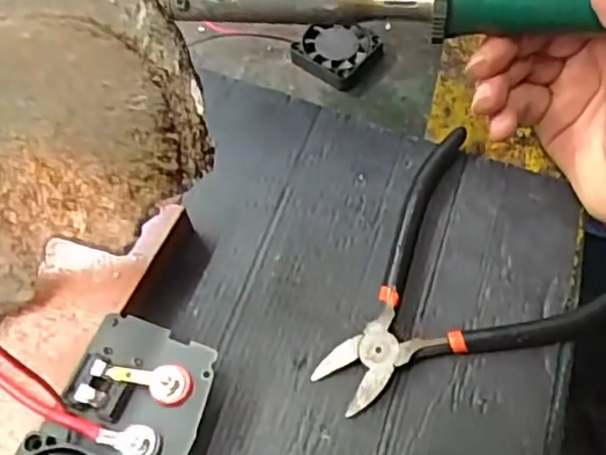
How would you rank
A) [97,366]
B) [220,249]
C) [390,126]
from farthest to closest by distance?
[390,126]
[220,249]
[97,366]

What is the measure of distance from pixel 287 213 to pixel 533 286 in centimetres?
12.5

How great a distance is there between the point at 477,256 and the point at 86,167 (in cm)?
17.7

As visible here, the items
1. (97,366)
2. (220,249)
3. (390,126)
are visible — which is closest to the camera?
(97,366)

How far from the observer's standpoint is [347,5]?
0.299 m

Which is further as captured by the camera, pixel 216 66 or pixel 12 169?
pixel 216 66

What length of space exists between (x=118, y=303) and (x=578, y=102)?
23.9cm

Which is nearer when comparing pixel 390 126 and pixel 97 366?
pixel 97 366

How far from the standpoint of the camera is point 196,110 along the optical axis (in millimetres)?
261

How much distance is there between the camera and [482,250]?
313 mm

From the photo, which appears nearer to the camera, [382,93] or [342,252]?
[342,252]

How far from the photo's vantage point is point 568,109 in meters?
0.323

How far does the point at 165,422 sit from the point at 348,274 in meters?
0.105

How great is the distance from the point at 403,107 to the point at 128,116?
0.166m

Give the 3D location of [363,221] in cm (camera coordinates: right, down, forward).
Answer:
(3.1, -0.3, 32.8)

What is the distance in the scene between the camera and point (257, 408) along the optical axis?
285 millimetres

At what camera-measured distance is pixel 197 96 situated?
0.259m

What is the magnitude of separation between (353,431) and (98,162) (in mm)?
150

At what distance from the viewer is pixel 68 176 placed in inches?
10.76

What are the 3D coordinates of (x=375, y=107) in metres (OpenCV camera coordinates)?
(0.041, -0.067, 0.365)

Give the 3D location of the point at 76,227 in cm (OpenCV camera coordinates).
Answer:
(-9.1, 0.0, 28.4)

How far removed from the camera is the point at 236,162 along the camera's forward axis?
340 millimetres

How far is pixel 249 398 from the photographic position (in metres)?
0.287
